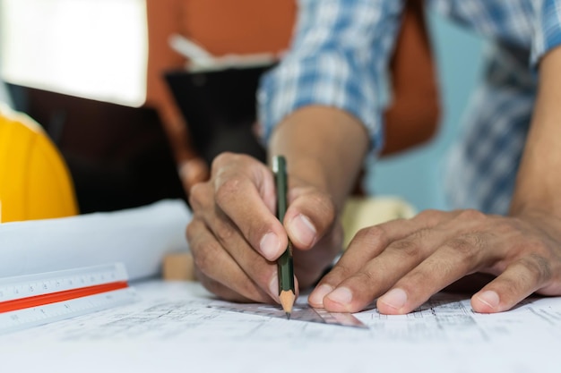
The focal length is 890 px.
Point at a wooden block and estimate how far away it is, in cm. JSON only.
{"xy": [178, 267], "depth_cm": 94.3}
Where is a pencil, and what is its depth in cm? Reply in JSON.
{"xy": [287, 254], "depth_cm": 71.1}
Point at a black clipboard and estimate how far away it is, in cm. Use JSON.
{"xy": [220, 109], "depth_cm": 124.9}
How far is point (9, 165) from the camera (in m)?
0.804
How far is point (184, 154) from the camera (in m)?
1.417
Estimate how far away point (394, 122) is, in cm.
134.8
